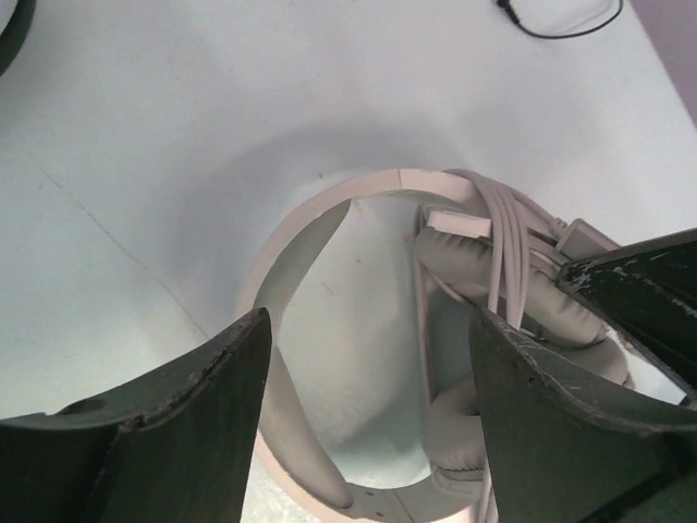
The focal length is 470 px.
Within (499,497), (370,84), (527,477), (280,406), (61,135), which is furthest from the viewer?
(370,84)

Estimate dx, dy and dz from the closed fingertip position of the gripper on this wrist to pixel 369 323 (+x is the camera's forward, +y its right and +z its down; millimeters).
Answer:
(128, 5, 18)

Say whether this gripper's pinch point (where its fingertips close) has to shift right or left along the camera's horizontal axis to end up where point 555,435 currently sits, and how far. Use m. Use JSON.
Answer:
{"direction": "right", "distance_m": 0.028}

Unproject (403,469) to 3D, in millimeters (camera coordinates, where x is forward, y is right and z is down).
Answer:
(273, 33, 122)

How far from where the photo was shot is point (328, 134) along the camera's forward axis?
0.283 m

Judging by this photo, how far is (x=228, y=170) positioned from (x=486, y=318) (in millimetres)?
179

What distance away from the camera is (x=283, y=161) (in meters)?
0.272

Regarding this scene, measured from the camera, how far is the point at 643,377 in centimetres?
34.1

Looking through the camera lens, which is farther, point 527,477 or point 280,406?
point 280,406

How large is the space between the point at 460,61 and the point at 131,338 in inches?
10.58

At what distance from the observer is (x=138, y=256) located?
0.242 m

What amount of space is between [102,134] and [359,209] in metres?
0.141

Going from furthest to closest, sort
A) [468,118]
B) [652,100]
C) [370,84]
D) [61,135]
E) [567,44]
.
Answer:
[652,100]
[567,44]
[468,118]
[370,84]
[61,135]

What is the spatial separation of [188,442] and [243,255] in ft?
0.591

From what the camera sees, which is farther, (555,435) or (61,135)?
(61,135)

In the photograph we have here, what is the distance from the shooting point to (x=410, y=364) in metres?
0.282

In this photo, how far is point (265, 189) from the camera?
26.7 cm

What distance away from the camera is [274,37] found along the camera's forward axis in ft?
0.916

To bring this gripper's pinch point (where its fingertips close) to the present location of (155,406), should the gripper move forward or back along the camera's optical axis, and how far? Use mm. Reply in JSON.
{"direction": "back", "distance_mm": 73}

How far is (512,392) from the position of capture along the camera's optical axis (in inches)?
4.03

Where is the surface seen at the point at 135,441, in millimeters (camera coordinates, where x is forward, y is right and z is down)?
(66, -29, 25)

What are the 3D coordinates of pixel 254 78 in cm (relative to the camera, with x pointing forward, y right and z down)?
(27.2, -5.4, -10.5)

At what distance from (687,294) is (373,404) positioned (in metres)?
0.172

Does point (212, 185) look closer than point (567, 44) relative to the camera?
Yes

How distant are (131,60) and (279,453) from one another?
0.697ft

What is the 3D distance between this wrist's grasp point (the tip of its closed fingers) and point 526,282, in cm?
8.5

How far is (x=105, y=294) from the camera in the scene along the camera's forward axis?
236mm
